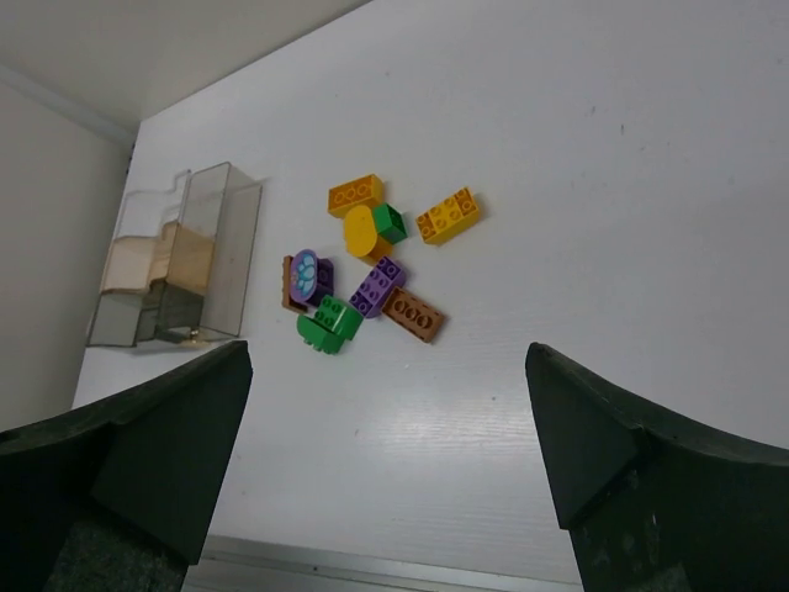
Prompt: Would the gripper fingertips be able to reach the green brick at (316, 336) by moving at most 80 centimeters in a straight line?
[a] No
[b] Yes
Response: b

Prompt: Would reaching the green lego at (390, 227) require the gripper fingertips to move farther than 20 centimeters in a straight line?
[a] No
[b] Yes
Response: b

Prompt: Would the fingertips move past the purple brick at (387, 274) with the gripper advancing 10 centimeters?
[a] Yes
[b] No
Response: b

